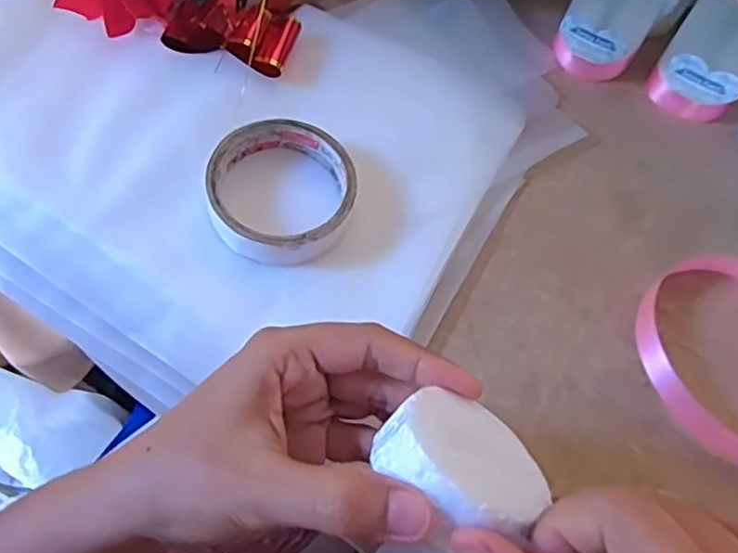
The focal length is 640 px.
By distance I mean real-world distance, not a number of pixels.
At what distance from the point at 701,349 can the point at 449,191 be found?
160 millimetres

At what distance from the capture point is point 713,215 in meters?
0.429

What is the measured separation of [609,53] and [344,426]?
1.042 ft

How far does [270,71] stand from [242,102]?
0.028m

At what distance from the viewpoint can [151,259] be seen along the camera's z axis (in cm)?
35.0

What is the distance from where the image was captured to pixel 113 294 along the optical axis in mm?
345

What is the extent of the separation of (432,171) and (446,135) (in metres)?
0.031

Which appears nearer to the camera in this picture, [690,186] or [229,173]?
[229,173]

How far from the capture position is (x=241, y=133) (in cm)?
37.3

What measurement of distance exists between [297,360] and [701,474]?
0.234 meters

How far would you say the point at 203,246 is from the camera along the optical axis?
359 millimetres

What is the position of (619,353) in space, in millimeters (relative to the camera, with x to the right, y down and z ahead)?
(133, 38, 381)

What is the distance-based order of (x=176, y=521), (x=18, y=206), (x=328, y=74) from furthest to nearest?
(x=328, y=74) > (x=18, y=206) > (x=176, y=521)

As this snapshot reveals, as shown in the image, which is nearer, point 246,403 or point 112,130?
point 246,403

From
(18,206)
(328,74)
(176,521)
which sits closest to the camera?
(176,521)

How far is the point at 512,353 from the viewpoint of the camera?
37.2 centimetres

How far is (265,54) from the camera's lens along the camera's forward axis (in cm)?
40.8

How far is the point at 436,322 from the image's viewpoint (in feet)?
1.202

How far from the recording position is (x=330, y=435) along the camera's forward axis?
10.47 inches

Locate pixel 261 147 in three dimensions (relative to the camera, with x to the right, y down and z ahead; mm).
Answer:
(-70, -83, 395)

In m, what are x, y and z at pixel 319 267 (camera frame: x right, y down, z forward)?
(-0.030, -0.007, 0.371)

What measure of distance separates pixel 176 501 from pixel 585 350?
9.58 inches

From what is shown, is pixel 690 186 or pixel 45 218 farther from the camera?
pixel 690 186
